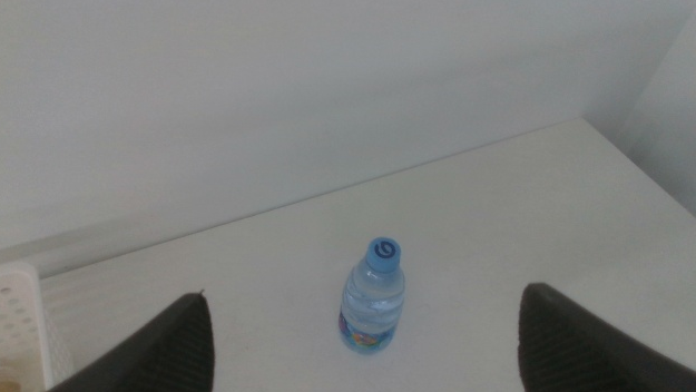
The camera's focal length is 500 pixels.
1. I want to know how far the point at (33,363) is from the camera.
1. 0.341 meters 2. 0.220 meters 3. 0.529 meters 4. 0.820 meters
3
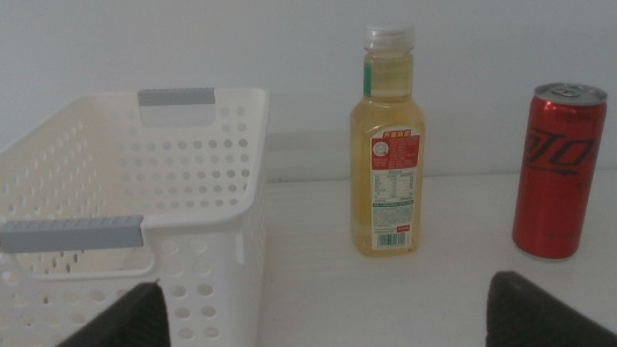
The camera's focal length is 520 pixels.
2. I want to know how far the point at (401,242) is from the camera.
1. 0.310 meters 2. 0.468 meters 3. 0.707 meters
2
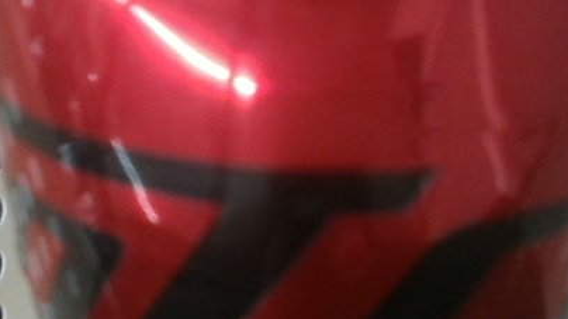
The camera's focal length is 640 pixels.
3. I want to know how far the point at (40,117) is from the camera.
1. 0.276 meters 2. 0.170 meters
2
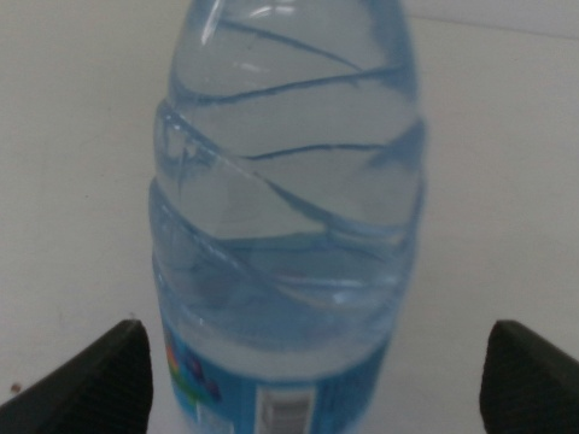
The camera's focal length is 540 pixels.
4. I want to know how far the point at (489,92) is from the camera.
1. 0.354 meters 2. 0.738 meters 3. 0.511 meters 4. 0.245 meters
1
